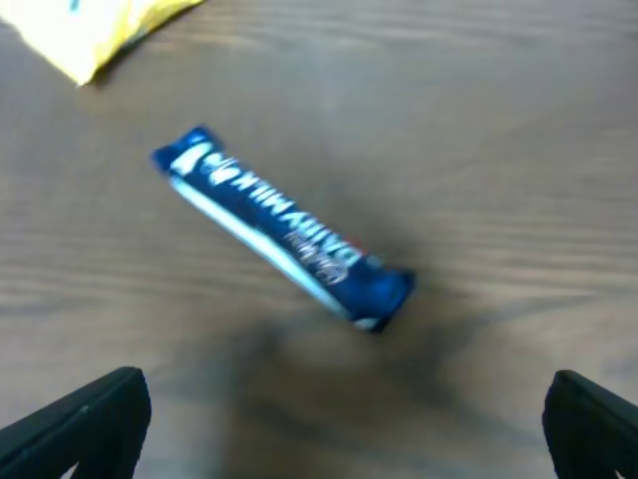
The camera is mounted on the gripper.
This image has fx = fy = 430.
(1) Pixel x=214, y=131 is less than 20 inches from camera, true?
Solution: yes
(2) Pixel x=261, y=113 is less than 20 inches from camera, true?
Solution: yes
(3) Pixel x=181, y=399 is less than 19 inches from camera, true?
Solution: yes
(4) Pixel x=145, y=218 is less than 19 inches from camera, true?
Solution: yes
